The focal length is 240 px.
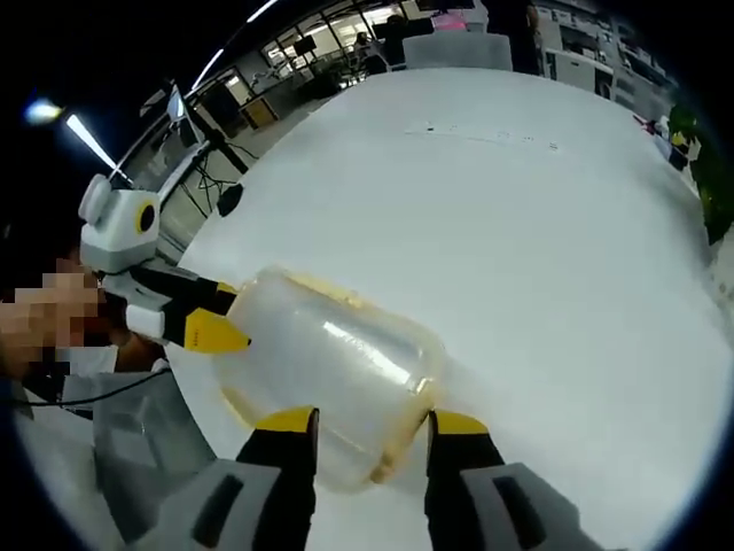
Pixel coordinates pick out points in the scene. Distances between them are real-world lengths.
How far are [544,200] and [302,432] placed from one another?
0.310m

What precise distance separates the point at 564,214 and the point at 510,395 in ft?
0.673

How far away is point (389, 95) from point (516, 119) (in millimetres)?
380

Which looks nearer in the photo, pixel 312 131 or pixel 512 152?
pixel 512 152

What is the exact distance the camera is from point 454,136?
31.6cm

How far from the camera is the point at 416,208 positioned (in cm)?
26.8

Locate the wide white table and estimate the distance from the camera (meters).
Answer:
(516, 230), 0.209 meters

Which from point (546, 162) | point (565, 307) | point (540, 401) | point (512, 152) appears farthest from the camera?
point (512, 152)

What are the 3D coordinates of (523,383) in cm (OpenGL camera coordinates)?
(12.2, -7.2, -15.1)

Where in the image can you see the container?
(327, 369)

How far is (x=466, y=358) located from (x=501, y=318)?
46mm

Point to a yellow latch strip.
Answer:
(315, 285)

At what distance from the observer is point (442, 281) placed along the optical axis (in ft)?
0.709

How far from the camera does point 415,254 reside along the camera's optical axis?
9.44 inches

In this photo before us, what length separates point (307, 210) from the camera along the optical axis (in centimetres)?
34.4

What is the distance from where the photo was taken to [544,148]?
243mm

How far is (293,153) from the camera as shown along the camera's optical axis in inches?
19.51

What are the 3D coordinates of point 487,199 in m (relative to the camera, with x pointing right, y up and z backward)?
(0.138, 0.107, -0.239)

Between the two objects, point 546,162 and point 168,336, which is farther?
point 546,162

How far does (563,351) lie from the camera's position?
0.146 metres
